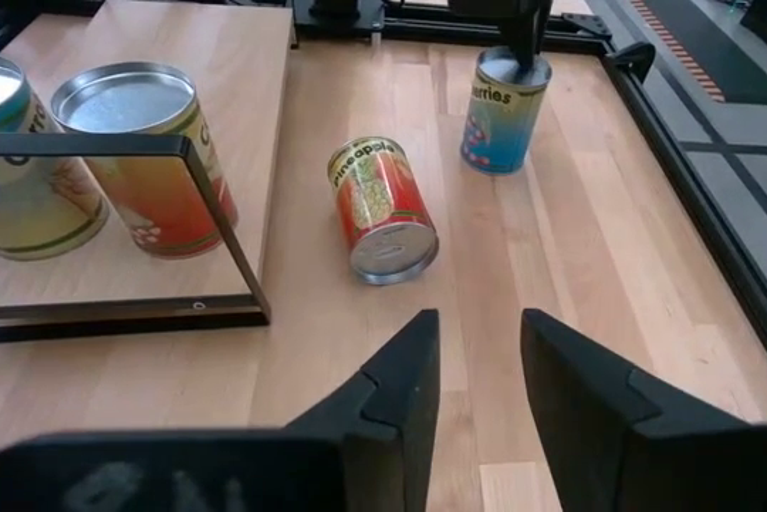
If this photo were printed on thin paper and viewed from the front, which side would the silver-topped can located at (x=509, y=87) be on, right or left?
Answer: Right.
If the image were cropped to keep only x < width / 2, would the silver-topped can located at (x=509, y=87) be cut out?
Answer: Yes.
